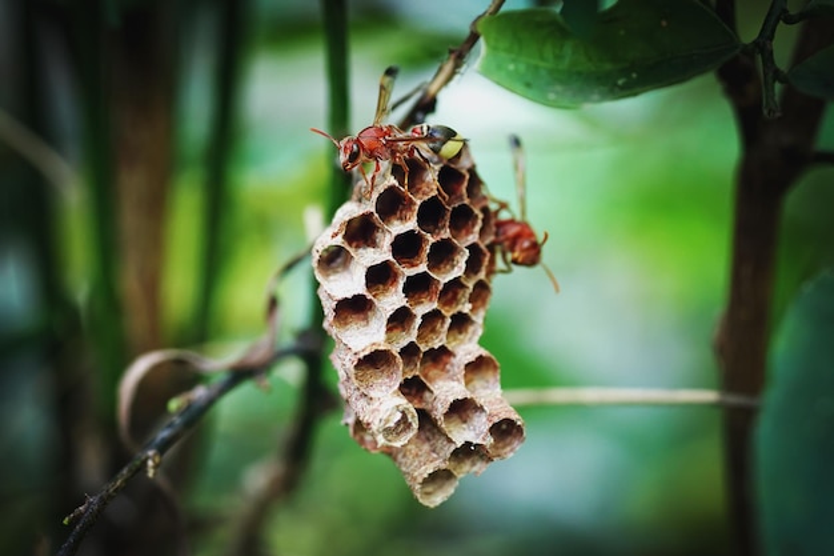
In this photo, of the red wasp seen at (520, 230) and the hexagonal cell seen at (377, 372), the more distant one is the red wasp.
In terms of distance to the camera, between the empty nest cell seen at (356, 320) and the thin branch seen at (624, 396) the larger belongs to the thin branch.
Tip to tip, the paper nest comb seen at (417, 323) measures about 4.0 cm.
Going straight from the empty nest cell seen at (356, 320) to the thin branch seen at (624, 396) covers 6.6 cm.
